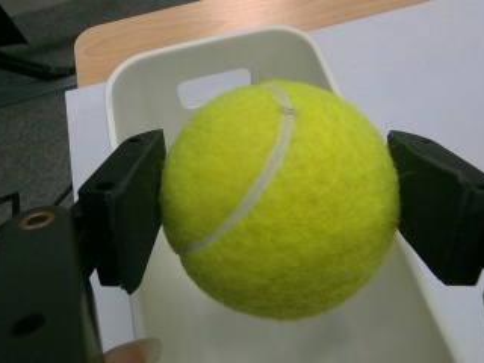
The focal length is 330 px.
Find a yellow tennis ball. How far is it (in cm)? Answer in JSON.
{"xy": [279, 188], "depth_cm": 6.1}
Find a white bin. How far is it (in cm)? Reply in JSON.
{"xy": [394, 338], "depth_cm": 13.2}
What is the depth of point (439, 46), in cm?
27.4
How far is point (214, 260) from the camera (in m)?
0.068
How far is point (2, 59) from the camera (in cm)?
104.6
